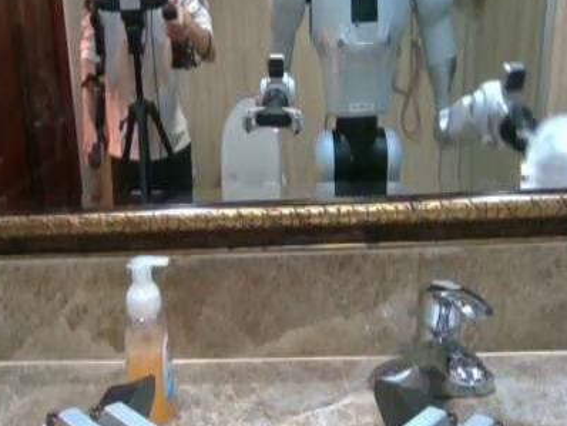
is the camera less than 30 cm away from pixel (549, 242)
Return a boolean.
False
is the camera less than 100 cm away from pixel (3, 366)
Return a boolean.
True
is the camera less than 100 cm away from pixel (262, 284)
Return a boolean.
True
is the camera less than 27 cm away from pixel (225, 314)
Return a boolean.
False
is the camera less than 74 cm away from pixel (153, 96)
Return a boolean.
False
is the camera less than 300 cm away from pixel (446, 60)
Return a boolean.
True
